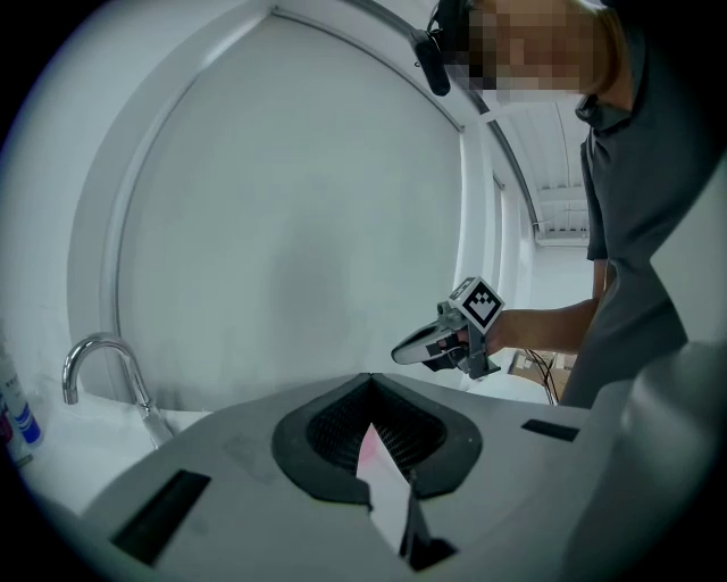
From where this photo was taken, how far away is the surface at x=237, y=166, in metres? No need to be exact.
0.38 m
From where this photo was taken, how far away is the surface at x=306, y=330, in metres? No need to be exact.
0.57 m
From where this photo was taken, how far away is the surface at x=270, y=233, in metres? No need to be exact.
0.48 m
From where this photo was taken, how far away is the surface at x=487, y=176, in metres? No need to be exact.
0.97 m
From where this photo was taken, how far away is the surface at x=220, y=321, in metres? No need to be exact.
0.42 m
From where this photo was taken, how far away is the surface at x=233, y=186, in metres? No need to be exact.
0.39 m
